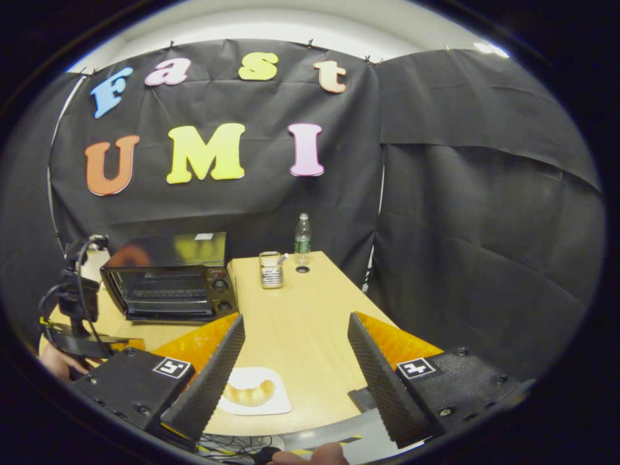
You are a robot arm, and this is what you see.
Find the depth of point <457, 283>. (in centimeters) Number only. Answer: 75.5
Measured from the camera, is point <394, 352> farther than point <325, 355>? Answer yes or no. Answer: no
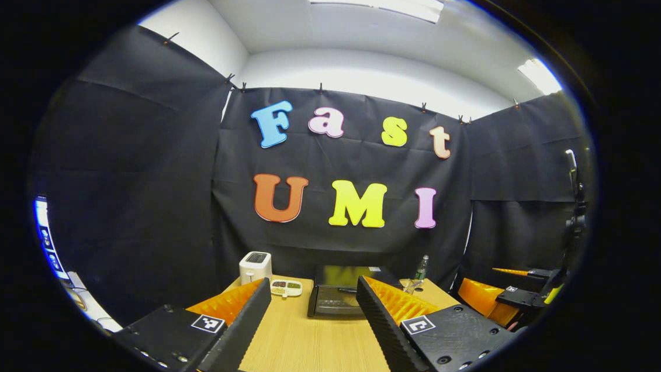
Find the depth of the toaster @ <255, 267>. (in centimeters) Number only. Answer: 64.6
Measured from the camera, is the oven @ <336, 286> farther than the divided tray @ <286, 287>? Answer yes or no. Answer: no
